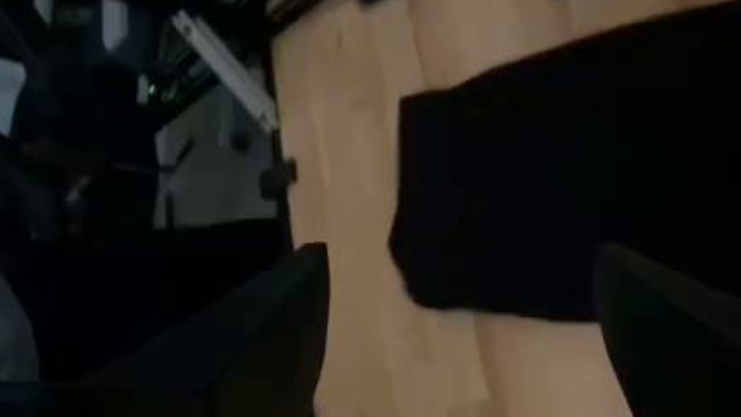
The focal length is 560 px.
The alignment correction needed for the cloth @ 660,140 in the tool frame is 0.139 m right and 0.047 m down.
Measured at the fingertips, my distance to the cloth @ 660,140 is 0.270 m.
